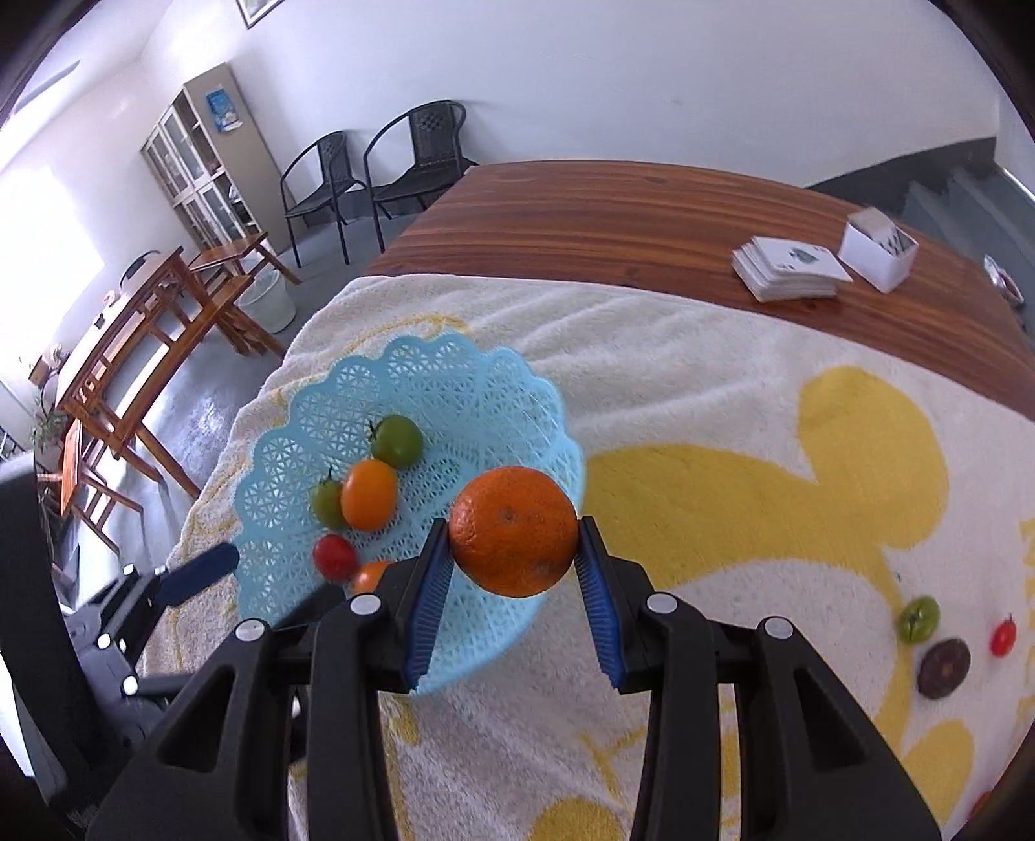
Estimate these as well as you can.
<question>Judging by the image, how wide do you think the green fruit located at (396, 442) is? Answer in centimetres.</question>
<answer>3.3 cm</answer>
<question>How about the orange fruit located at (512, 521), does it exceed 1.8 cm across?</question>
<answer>Yes</answer>
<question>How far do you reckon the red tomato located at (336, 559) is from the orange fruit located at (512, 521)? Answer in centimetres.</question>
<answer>15.7 cm</answer>
